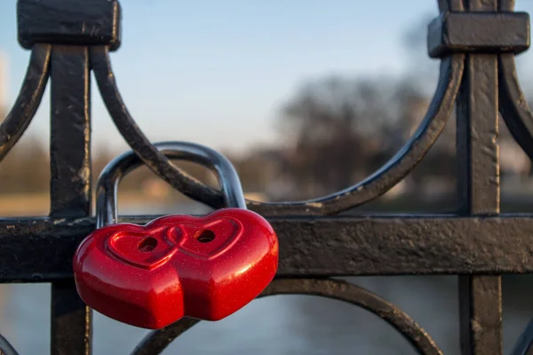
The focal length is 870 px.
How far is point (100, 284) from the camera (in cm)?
27.5
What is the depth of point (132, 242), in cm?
28.4
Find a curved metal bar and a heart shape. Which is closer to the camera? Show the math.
Curved metal bar: at (296, 207), depth ≈ 34.9 cm
Heart shape: at (176, 267), depth ≈ 27.6 cm
Depths: 27.6 < 34.9
Answer: heart shape
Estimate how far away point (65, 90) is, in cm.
33.9
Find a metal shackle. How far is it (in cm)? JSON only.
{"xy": [171, 153], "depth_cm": 35.3}
